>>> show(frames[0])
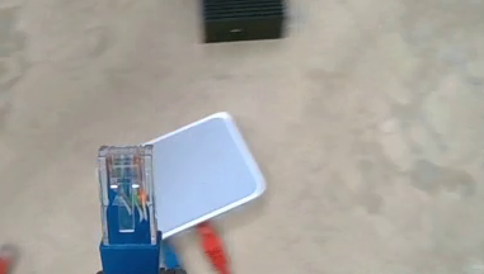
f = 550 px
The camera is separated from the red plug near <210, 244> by 14.8 inches.
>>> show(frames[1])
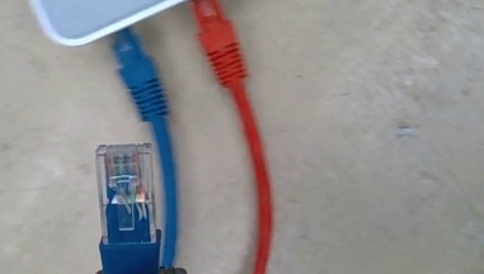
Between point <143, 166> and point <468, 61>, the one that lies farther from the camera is point <468, 61>.
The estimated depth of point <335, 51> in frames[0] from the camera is 18.2 inches.
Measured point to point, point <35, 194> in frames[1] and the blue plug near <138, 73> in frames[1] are 2.7 inches apart.
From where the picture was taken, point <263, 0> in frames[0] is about 17.5 inches away.
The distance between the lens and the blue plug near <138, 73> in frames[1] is 7.6 inches.
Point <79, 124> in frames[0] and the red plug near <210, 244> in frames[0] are 5.5 inches apart.
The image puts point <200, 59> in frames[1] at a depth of 8.2 inches.
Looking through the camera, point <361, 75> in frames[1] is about 8.5 inches away.
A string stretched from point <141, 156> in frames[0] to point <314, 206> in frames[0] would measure 12.1 inches.
